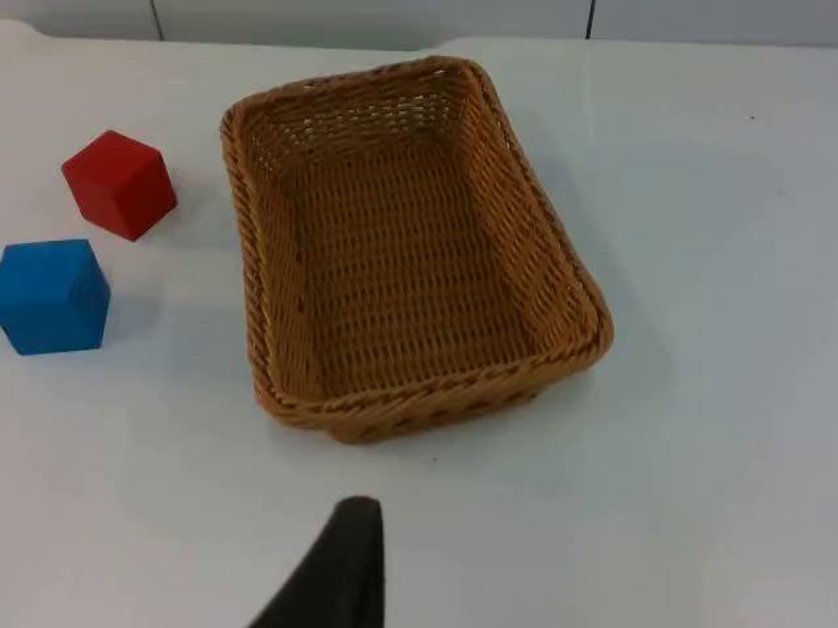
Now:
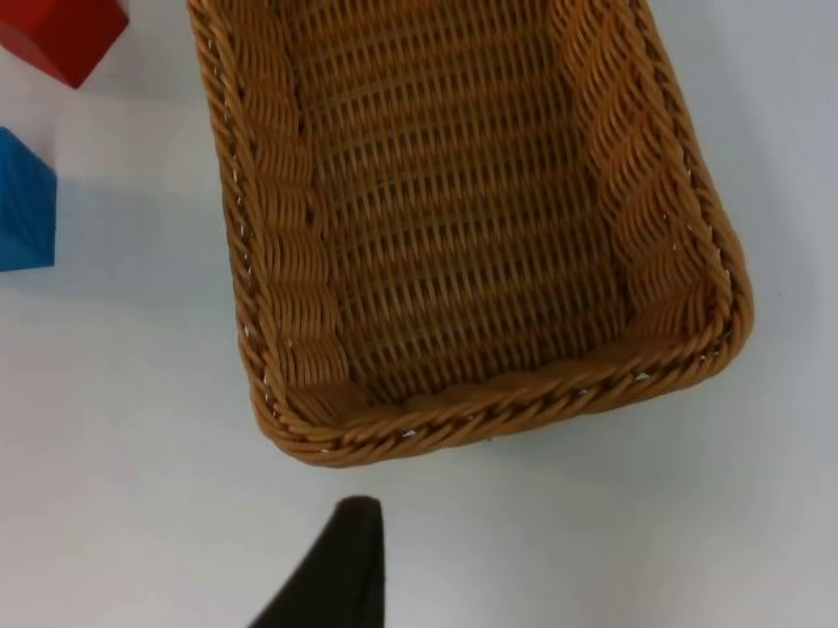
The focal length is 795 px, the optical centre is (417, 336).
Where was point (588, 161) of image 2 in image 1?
[503, 275]
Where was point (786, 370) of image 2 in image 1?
[658, 408]
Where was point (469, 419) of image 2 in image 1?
[415, 393]
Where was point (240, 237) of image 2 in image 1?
[253, 292]
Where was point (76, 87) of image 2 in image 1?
[134, 240]
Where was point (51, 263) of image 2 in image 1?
[98, 347]
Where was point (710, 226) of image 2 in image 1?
[581, 282]
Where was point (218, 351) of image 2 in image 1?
[224, 401]
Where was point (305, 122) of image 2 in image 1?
[302, 254]
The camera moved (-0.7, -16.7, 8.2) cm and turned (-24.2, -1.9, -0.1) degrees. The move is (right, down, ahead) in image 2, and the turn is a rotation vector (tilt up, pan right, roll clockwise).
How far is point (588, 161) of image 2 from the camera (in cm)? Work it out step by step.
Match in image 1: (503, 275)
Lens distortion: small
Corrected for the turn = (503, 275) rotated by (24.2, 1.9, 0.1) degrees = (544, -98)
Parallax in y = -98 − 161 = -259 px
Pixels from centre = -98 − 336 = -434 px
Depth = (focal length × move down − pixels from centre × move ahead) ÷ parallax = (795 × (-16.7) − (-434) × 8.2) ÷ (-259) = (-13276.5 − (-3558.8)) ÷ (-259) = -9717.7 ÷ (-259) = 37.5 cm
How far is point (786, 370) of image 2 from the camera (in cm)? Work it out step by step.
Match in image 1: (658, 408)
Lens distortion: small
Corrected for the turn = (658, 408) rotated by (24.2, 1.9, 0.1) degrees = (701, 61)
Parallax in y = 61 − 370 = -309 px
Pixels from centre = 61 − 336 = -275 px
Depth = (focal length × move down − pixels from centre × move ahead) ÷ parallax = (795 × (-16.7) − (-275) × 8.2) ÷ (-309) = (-13276.5 − (-2255)) ÷ (-309) = -11021.5 ÷ (-309) = 35.7 cm
